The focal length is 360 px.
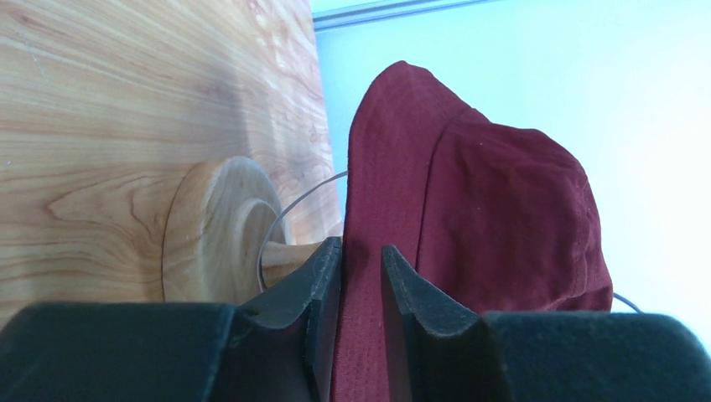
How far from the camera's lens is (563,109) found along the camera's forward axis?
0.783 metres

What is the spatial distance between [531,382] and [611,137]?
0.934 metres

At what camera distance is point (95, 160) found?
0.150 metres

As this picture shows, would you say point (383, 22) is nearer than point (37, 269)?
No

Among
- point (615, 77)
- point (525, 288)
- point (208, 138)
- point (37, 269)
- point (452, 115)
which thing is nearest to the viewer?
point (37, 269)

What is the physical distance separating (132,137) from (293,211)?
0.845 ft

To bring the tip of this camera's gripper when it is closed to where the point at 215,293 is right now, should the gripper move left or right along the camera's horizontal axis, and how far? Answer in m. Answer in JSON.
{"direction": "left", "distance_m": 0.075}

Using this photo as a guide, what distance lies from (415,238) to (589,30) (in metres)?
0.835

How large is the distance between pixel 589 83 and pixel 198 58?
0.813m

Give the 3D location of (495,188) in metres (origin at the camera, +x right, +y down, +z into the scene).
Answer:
(0.068, -0.008, 0.184)

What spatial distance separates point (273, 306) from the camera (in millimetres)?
79

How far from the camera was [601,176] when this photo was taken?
2.610 ft

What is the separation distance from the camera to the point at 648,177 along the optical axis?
0.786 m

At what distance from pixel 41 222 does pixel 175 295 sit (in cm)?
6.9

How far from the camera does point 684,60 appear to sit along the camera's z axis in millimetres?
746

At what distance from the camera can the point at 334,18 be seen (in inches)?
30.69

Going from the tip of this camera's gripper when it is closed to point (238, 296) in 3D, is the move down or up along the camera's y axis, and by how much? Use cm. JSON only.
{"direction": "down", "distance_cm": 3.4}

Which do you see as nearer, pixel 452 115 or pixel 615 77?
pixel 452 115

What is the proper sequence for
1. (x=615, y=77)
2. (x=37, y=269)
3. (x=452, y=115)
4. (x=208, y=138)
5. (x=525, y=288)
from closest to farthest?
(x=37, y=269) < (x=525, y=288) < (x=452, y=115) < (x=208, y=138) < (x=615, y=77)

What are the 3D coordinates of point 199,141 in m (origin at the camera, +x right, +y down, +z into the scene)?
(-0.106, -0.041, 0.234)

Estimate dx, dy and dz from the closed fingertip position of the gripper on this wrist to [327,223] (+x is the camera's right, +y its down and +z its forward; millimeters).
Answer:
(-58, 13, 462)

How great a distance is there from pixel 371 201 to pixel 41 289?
12.1 cm

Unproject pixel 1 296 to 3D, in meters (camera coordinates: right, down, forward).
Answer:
(-0.109, 0.028, 0.109)

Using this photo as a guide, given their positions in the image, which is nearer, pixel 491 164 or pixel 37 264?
pixel 37 264

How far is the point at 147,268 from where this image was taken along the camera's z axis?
0.565 ft

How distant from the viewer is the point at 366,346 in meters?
0.144

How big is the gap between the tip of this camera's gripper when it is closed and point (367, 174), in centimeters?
3.2
